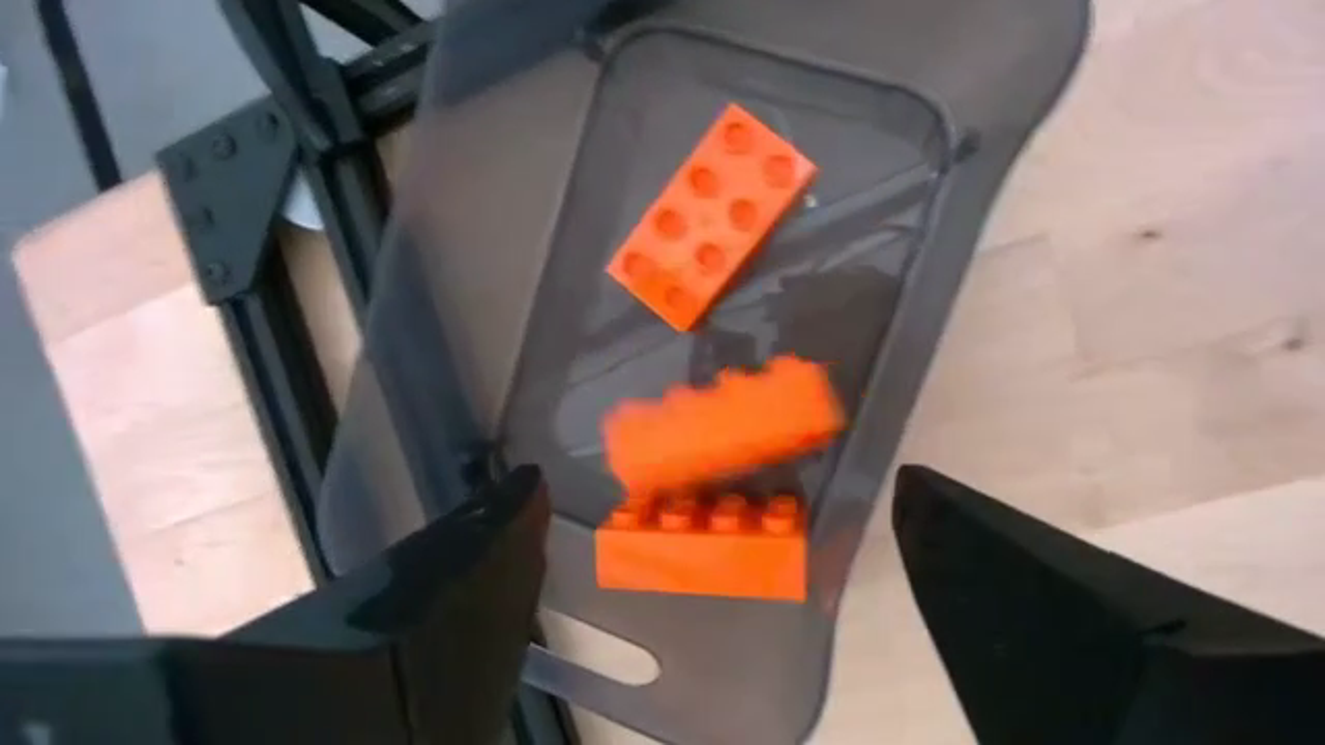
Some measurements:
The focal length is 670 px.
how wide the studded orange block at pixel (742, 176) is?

33 millimeters

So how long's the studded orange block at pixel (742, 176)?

61 millimeters

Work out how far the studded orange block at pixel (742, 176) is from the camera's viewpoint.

190 millimeters

